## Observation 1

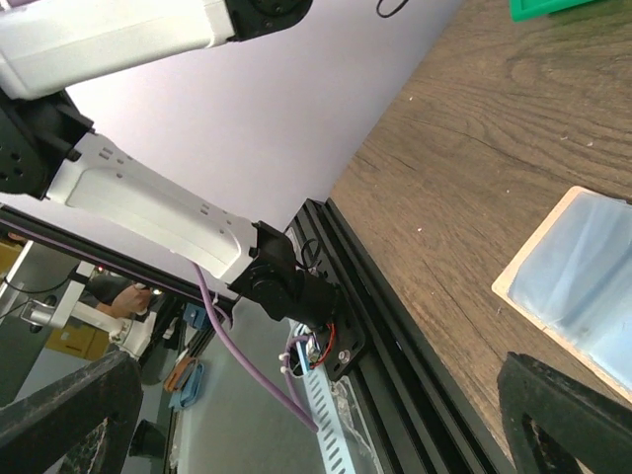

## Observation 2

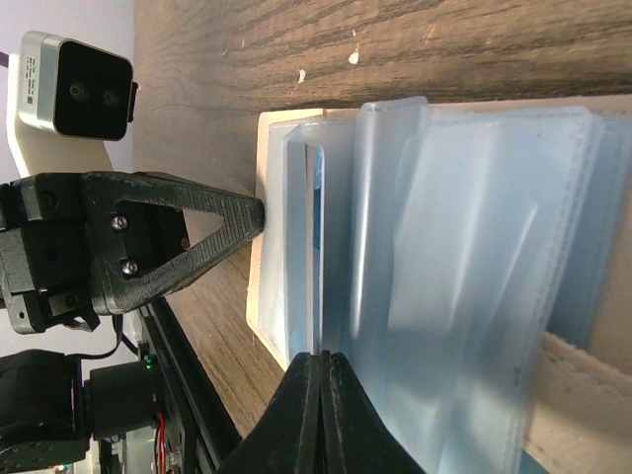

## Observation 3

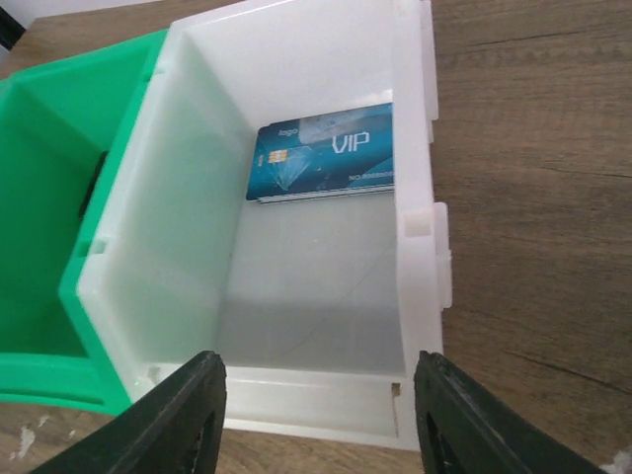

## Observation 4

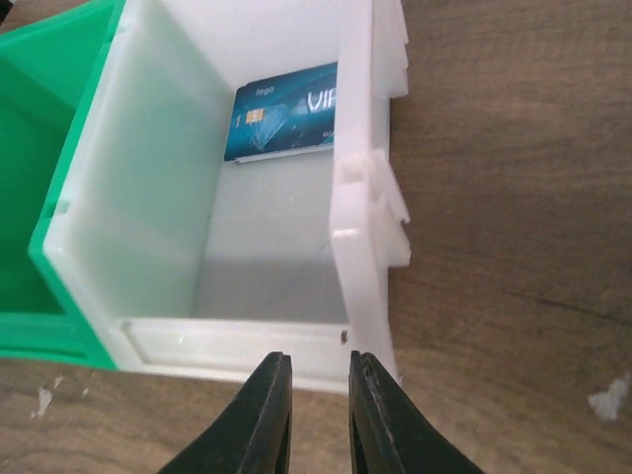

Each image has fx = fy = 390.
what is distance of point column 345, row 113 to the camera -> About 4 inches
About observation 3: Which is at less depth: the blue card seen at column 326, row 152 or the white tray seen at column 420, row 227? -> The white tray
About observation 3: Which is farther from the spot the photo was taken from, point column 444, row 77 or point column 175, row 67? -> Point column 444, row 77
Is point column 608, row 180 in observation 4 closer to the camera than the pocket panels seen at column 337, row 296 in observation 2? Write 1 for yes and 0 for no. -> 0
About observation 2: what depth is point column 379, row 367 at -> About 4 inches
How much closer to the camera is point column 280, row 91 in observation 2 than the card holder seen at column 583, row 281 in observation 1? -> 3 inches
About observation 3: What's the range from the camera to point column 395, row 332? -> About 7 inches
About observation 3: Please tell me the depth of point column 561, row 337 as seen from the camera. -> About 6 inches
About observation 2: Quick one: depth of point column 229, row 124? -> About 9 inches
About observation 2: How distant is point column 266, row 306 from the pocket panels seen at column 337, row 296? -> About 3 inches
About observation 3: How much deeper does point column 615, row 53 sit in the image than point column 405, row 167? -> About 3 inches
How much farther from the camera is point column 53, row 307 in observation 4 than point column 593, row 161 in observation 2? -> 7 inches
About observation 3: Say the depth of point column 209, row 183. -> About 8 inches
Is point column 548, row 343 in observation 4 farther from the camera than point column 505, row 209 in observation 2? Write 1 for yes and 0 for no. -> 1
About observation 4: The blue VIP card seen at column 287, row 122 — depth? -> About 8 inches
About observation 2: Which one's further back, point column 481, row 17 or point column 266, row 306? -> Point column 266, row 306
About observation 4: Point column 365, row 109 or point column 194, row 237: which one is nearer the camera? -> Point column 365, row 109
